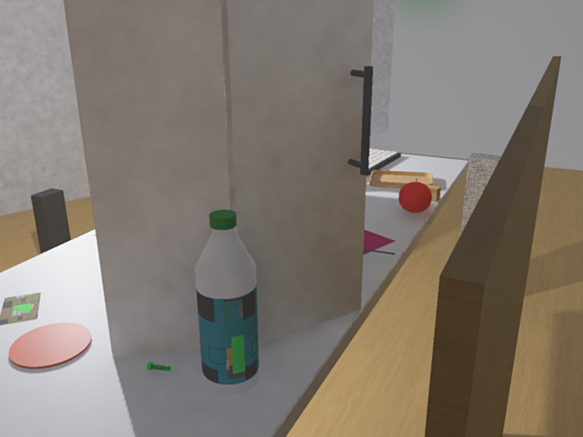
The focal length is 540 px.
the spot at pixel (90, 263) depth	0.97 meters
camera-to-spot at pixel (541, 374) distance	2.19 meters
front-most of the tray located at (398, 178), the coaster located at (50, 345)	the coaster
the bottle located at (227, 309) range from camera	0.60 meters
the card located at (20, 308) ↔ the coaster located at (50, 345) distance	0.14 meters
